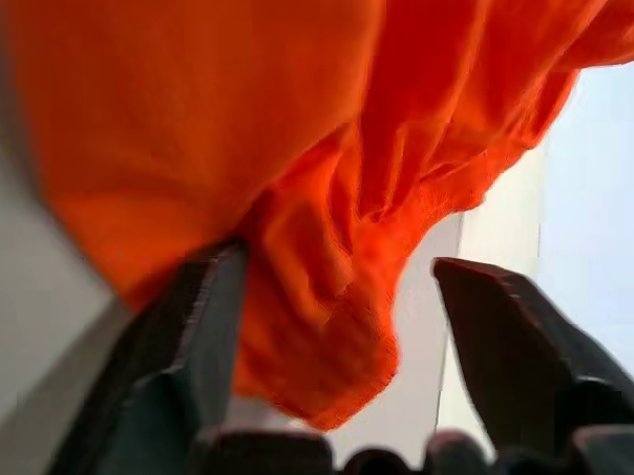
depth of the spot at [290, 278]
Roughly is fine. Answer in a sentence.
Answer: The spot at [290, 278] sits 10 centimeters from the camera.
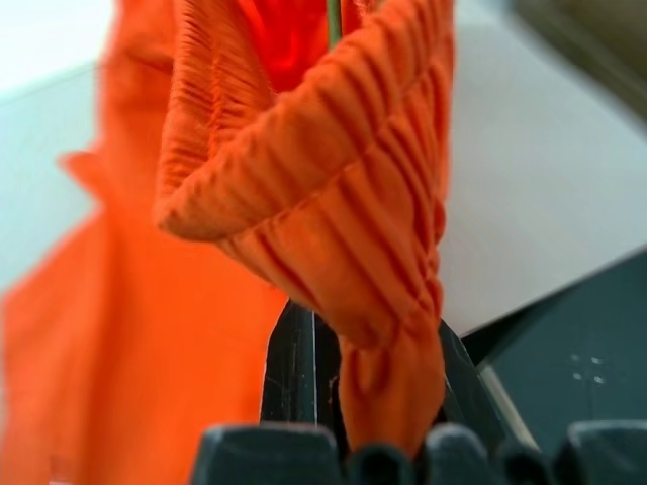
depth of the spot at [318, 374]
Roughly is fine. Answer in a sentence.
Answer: The spot at [318, 374] sits 6 centimeters from the camera.
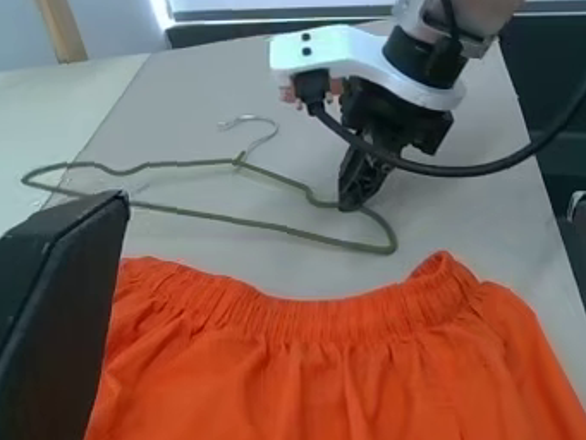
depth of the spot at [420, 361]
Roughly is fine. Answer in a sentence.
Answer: The spot at [420, 361] sits 33 centimeters from the camera.
